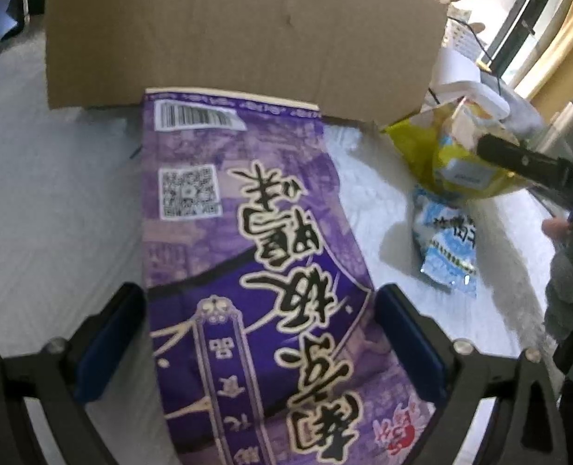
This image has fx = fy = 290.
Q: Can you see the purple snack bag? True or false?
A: True
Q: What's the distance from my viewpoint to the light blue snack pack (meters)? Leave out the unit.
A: 0.151
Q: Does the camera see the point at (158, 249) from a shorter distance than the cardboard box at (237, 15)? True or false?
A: True
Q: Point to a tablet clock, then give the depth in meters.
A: Can't see any tablet clock
